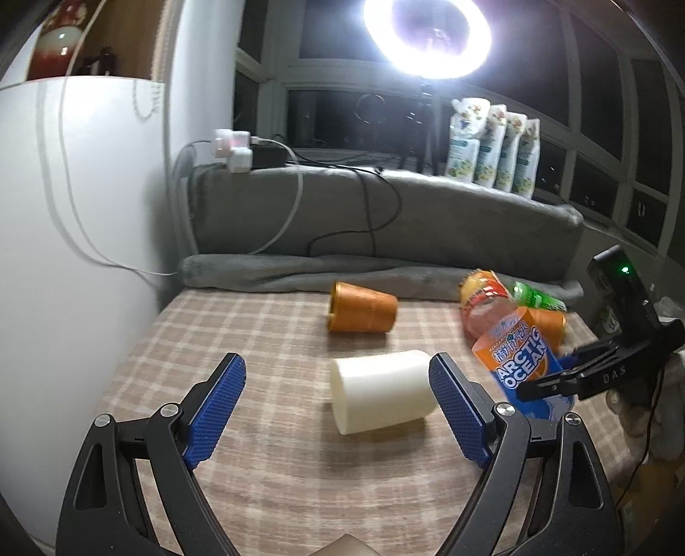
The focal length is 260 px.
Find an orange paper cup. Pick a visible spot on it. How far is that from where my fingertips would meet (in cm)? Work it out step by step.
Where the fingertips would meet: pixel (336, 353), depth ≈ 13.1 cm
Orange paper cup: pixel (358, 309), depth ≈ 32.6 cm
Ahead = object depth - fingertip depth = 32.6 - 13.1 = 19.5 cm
Right of the fingertips ≈ 2.6 cm
Down from the fingertips ≈ -0.3 cm
Total distance = √(ahead² + right² + down²) = √(19.5² + 2.6² + (-0.3)²) = 19.7 cm
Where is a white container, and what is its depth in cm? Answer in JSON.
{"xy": [374, 391], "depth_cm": 20.3}
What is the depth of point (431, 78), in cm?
37.0
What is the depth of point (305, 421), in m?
0.24
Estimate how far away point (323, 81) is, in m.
0.88
